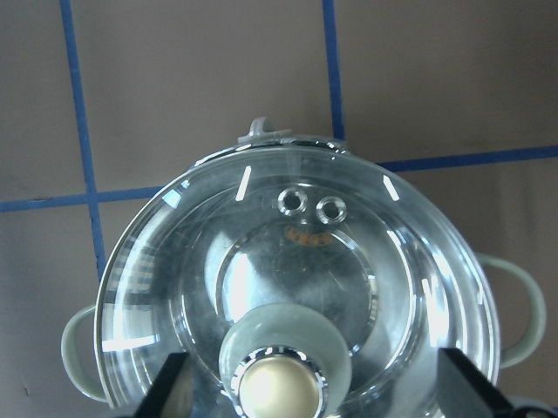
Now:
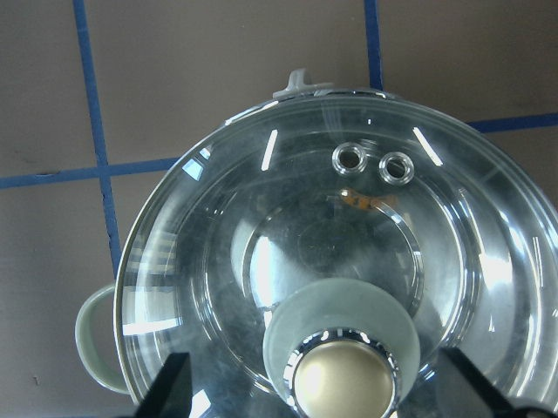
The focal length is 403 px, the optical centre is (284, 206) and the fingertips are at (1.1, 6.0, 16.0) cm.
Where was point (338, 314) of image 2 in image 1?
[280, 334]
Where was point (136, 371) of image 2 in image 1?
[115, 385]
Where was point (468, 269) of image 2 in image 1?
[416, 294]
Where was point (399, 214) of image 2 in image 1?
[354, 241]
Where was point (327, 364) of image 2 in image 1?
[268, 375]
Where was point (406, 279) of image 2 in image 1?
[362, 301]
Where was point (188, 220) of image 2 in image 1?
[166, 244]
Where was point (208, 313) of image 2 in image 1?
[184, 330]
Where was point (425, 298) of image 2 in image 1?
[379, 318]
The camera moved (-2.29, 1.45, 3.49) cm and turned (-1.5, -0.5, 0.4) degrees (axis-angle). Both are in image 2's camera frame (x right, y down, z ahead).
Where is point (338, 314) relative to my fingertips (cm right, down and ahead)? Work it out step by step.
Same point in image 1: (280, 334)
Lens distortion: small
Without the rotation = (280, 334) rotated by (1.5, 0.5, -0.4) degrees = (284, 322)
Parallax in x = 284 - 338 = -54 px
Pixels from centre = 284 - 284 = 0 px
Depth = (focal length * move right - pixels from centre * move ahead) / parallax = (403 * (-2.29) - 0 * 3.49) / (-54) = (-922.87 - 0) / (-54) = -922.87 / (-54) = 17.1 cm
Right of the camera = (x - centre x) * depth / focal length = (338 - 284) * 17.1 / 403 = 2.3 cm
Down from the camera = (y - centre y) * depth / focal length = (314 - 206) * 17.1 / 403 = 4.6 cm
From the fingertips = (right, down, depth) - fingertips = (2.3, 4.6, 17.1) - (1.1, 6.0, 16.0) = (1.2, -1.4, 1.1) cm
Would the fingertips close on that exact spot? maybe
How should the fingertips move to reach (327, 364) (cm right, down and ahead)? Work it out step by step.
Same point in image 1: (268, 375)
Lens distortion: small
Without the rotation = (268, 375) rotated by (1.5, 0.5, -0.4) degrees = (273, 363)
Parallax in x = 273 - 327 = -54 px
Pixels from centre = 273 - 284 = -11 px
Depth = (focal length * move right - pixels from centre * move ahead) / parallax = (403 * (-2.29) - (-11) * 3.49) / (-54) = (-922.87 - (-38.39)) / (-54) = -884.48 / (-54) = 16.4 cm
Right of the camera = (x - centre x) * depth / focal length = (327 - 284) * 16.4 / 403 = 1.7 cm
Down from the camera = (y - centre y) * depth / focal length = (364 - 206) * 16.4 / 403 = 6.4 cm
From the fingertips = (right, down, depth) - fingertips = (1.7, 6.4, 16.4) - (1.1, 6.0, 16.0) = (0.6, 0.4, 0.4) cm
Would the fingertips close on that exact spot? yes
